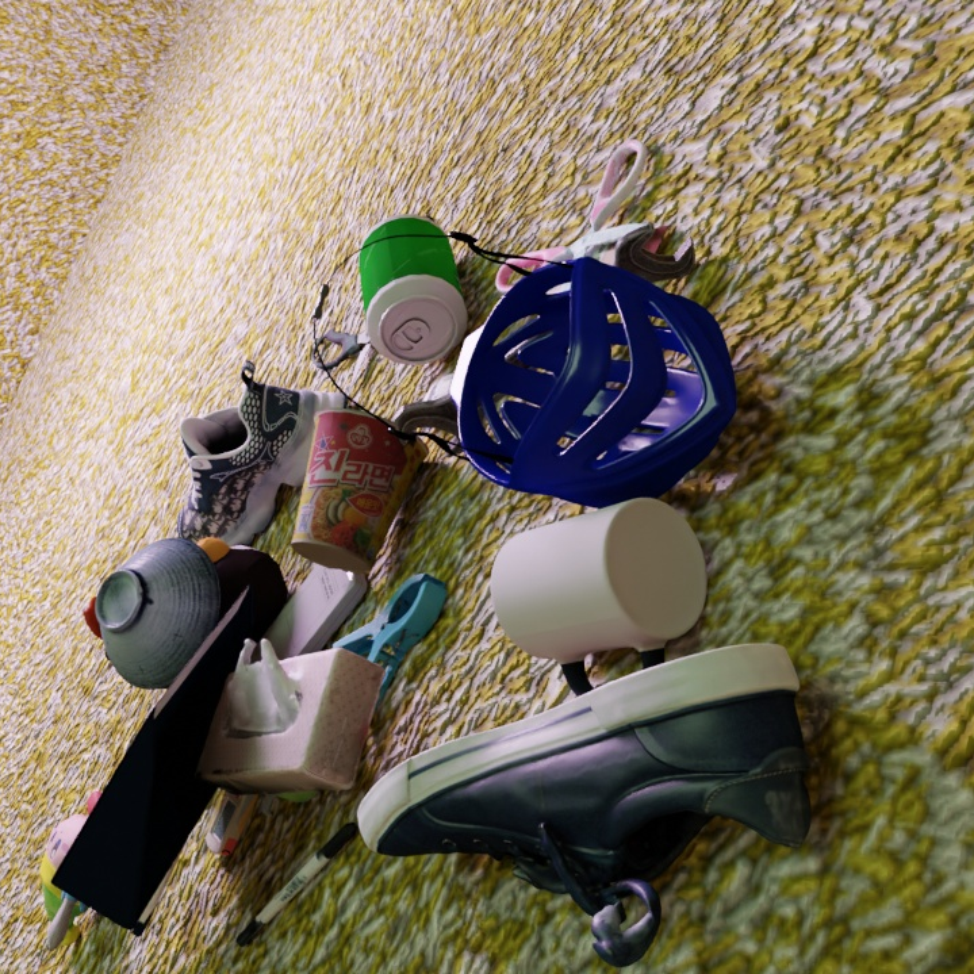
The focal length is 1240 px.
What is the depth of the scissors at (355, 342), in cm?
126.3
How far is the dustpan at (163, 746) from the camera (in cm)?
98.1
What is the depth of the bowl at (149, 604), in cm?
107.8
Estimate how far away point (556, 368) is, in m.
0.674
